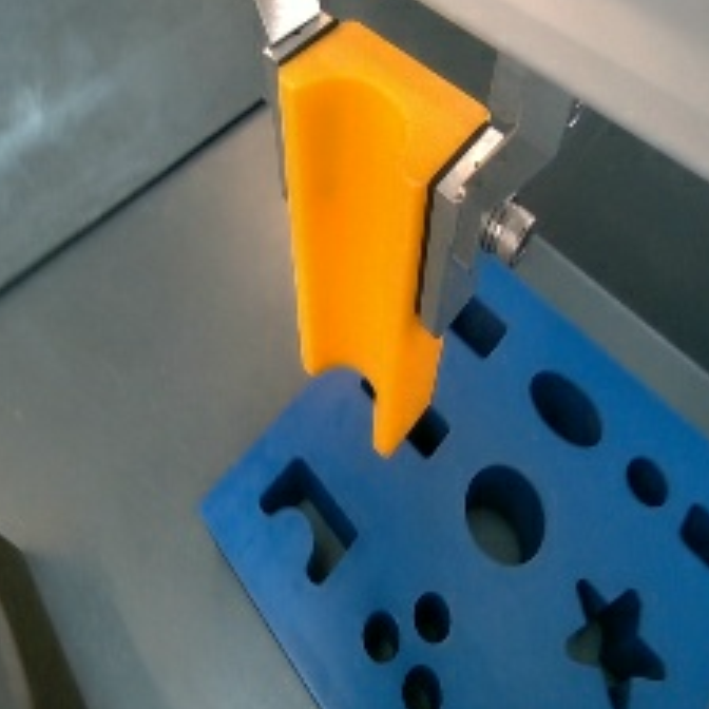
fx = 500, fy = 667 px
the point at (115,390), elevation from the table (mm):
0
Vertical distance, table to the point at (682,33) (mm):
276
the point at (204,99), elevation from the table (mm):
21
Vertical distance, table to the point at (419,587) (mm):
49
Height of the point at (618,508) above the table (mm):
49
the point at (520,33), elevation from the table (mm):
268
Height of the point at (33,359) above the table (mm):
0
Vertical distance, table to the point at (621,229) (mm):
43
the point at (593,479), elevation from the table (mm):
49
